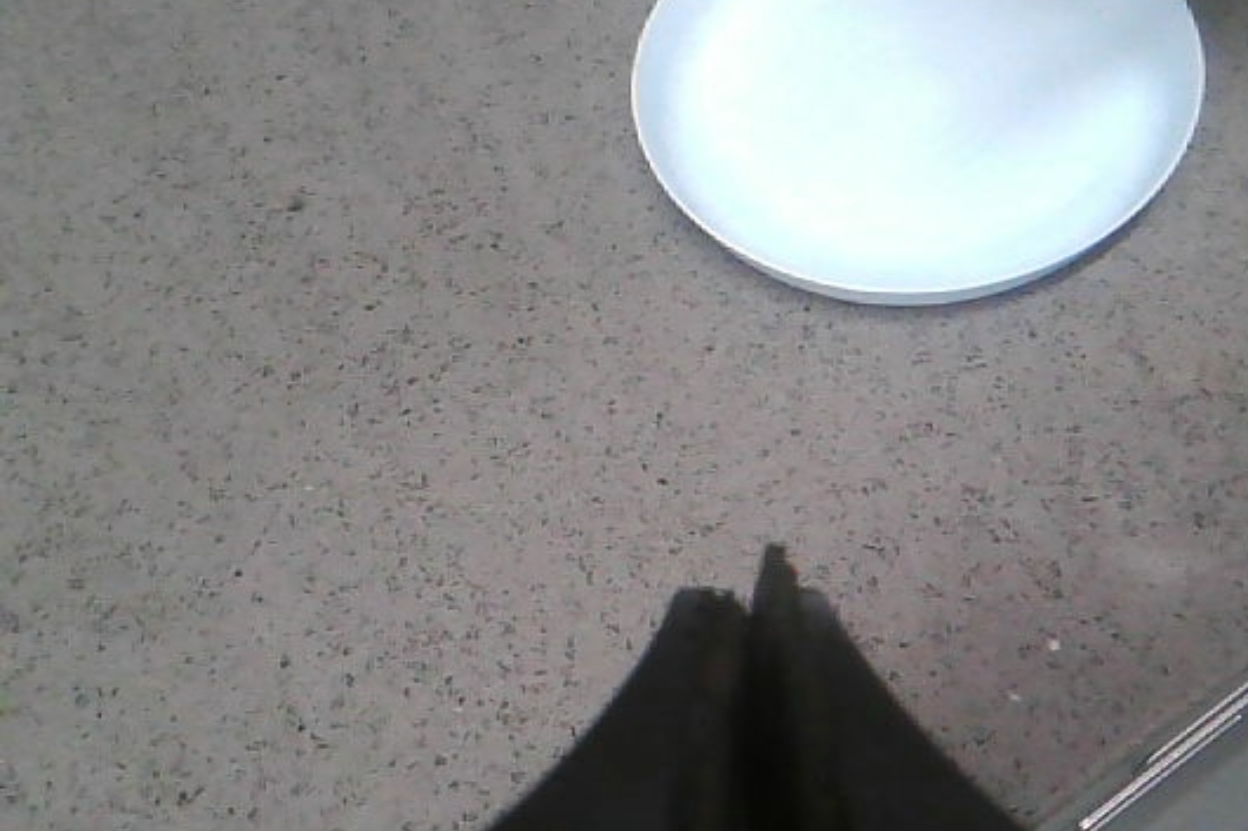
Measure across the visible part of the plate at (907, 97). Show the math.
True size ≈ 18.1 cm
Edge pixels: (634, 100), (1199, 100)
Apparent size = 1199 - 634 = 565 px
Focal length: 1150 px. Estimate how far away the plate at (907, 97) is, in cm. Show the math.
Depth = focal length · true size / apparent size = 1150 · 18.1 / 565 = 36.8 cm
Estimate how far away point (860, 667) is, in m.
0.102
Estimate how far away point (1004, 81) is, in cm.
38.7
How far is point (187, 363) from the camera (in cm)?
36.9
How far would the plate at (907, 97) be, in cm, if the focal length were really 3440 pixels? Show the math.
Depth = focal length · true size / apparent size = 3440 · 18.1 / 565 = 110.2 cm
